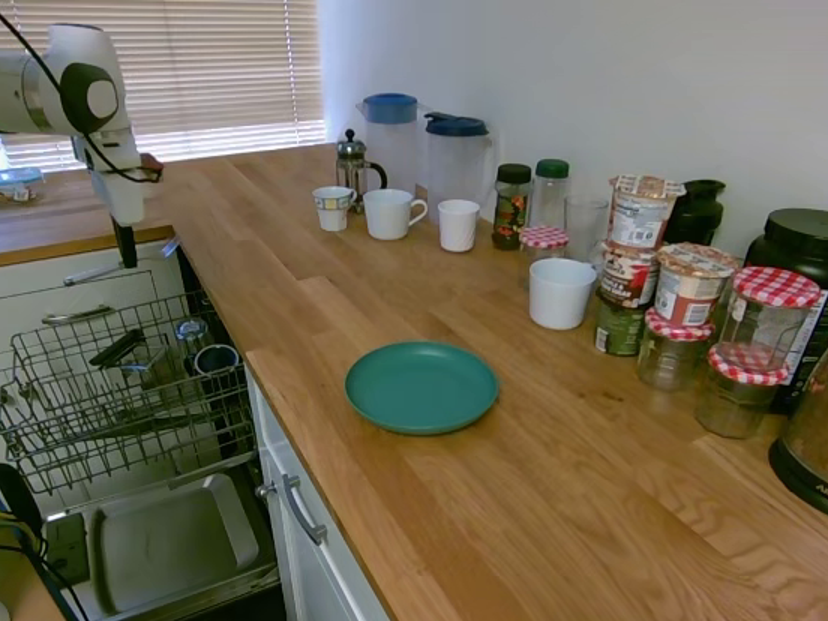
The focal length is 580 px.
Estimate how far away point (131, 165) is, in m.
0.83
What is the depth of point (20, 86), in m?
0.71
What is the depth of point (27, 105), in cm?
72.1
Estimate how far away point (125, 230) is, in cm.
93.1
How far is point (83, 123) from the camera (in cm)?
74.9
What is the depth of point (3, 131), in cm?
76.2
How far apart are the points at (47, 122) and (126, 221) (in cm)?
15.9
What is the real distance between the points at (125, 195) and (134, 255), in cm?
15.3
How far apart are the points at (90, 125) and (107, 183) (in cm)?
8.5
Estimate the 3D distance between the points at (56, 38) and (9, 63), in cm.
7.2
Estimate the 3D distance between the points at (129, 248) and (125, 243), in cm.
1.1
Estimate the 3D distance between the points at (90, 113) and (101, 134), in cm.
8.7
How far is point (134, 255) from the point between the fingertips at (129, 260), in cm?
1.7
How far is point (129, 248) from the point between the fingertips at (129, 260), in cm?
3.0
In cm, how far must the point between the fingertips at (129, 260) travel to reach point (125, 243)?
3.9
